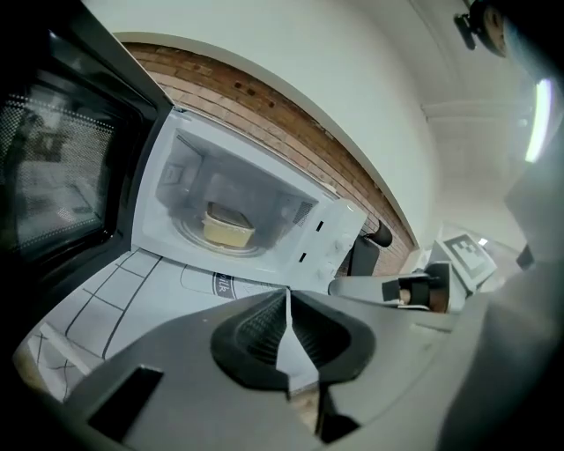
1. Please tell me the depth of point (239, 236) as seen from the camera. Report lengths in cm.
It's roughly 28.1 cm from the lens.
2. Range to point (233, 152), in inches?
I'd estimate 7.1 in.
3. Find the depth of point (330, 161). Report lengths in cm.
About 74.8 cm.
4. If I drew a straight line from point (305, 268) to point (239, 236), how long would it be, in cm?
roughly 16.2 cm
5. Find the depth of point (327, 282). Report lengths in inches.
About 12.0 in from the camera.
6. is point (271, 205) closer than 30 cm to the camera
No.
